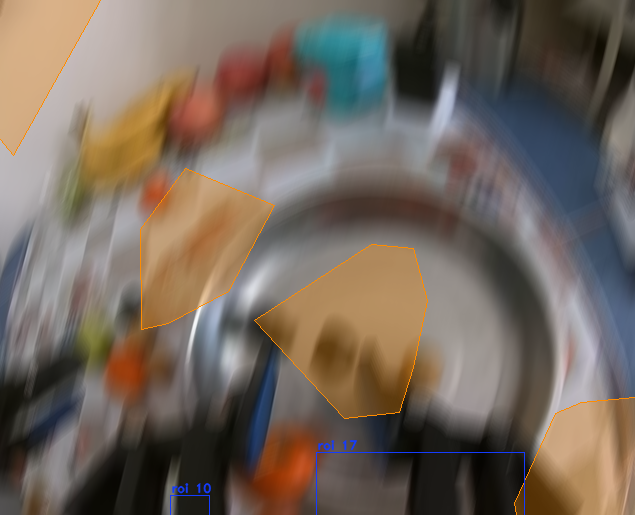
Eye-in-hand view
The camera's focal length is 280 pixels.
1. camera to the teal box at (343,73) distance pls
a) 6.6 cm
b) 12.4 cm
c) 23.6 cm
c) 23.6 cm
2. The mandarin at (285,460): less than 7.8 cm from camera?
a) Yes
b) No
b) No
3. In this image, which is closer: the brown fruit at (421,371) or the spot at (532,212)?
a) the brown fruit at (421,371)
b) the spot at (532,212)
a) the brown fruit at (421,371)
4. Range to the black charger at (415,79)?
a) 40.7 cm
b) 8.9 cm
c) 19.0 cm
c) 19.0 cm
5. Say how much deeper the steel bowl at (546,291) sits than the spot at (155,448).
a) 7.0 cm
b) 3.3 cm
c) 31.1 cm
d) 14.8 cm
a) 7.0 cm
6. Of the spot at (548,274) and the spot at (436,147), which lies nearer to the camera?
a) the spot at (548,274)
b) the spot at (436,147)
a) the spot at (548,274)
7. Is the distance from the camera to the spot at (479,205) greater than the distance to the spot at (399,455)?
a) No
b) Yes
b) Yes
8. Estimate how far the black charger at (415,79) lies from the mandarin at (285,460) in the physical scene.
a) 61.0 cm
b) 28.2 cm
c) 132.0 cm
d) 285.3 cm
b) 28.2 cm
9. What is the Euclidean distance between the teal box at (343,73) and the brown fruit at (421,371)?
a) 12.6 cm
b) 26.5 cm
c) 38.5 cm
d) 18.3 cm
b) 26.5 cm
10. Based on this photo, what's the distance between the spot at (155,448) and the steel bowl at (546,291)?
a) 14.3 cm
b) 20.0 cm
b) 20.0 cm
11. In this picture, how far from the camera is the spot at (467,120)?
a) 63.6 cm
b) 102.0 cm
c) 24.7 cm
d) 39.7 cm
c) 24.7 cm
